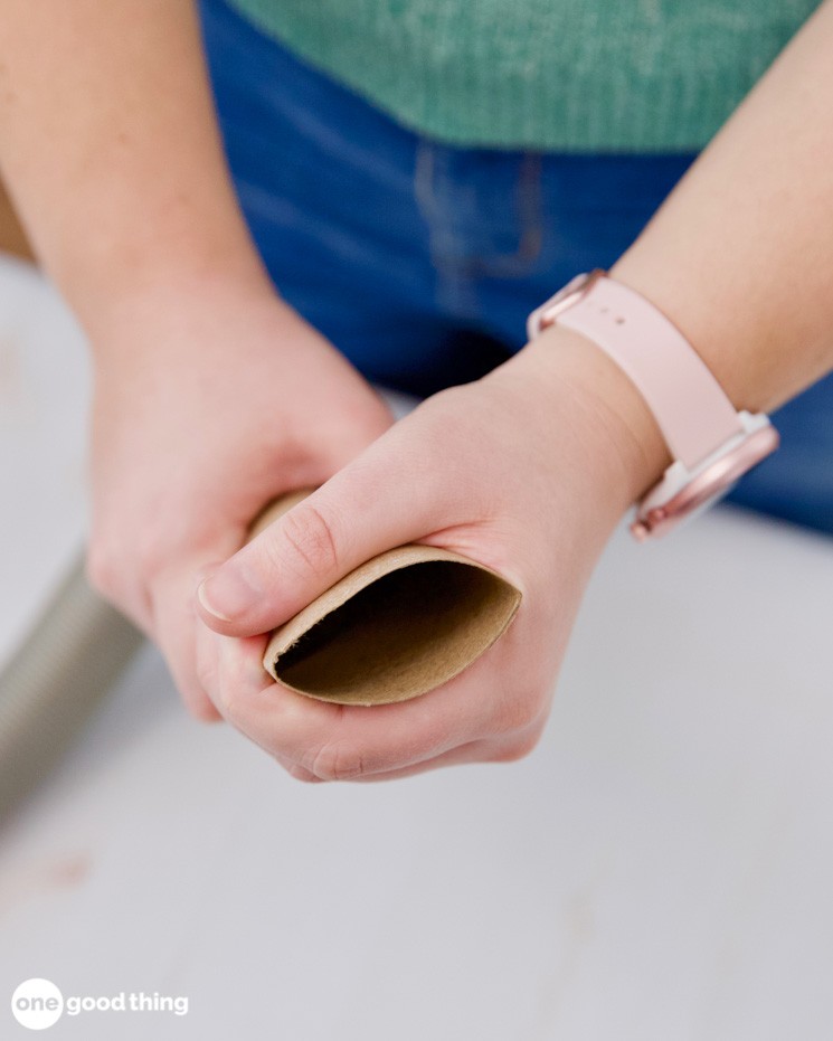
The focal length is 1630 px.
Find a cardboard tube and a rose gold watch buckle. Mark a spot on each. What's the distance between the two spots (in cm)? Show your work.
Cardboard tube: at (389, 623), depth ≈ 34.2 cm
Rose gold watch buckle: at (561, 301), depth ≈ 38.9 cm
Difference across the image ≈ 8.4 cm
Depth difference = 38.9 - 34.2 = 4.7 cm
Total distance = sqrt(difference across the image^2 + depth difference^2) = sqrt(8.4^2 + 4.7^2) = 9.6 cm
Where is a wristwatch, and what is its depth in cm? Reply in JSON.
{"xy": [665, 394], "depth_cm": 36.9}
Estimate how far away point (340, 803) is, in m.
0.451
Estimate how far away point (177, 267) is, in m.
0.418
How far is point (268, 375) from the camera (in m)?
0.403
